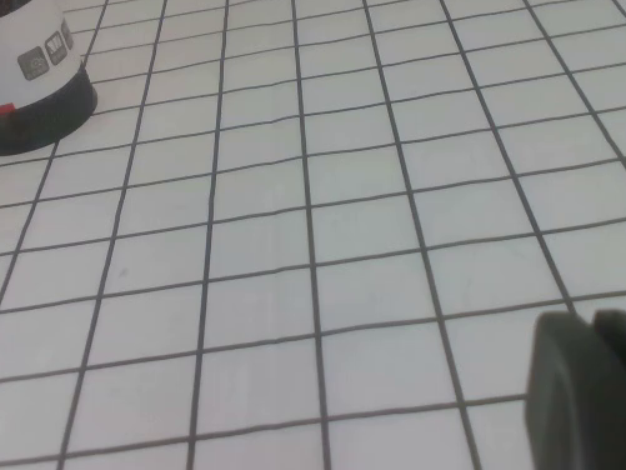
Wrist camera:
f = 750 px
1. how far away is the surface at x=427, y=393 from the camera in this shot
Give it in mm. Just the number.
272
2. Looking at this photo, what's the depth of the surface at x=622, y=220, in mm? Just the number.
321
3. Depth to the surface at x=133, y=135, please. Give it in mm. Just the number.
438
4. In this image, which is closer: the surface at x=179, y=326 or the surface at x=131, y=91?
surface at x=179, y=326
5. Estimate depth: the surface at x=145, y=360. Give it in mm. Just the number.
307
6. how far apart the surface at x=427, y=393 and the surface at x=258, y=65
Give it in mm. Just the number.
271
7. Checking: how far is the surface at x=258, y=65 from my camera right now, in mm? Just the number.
474
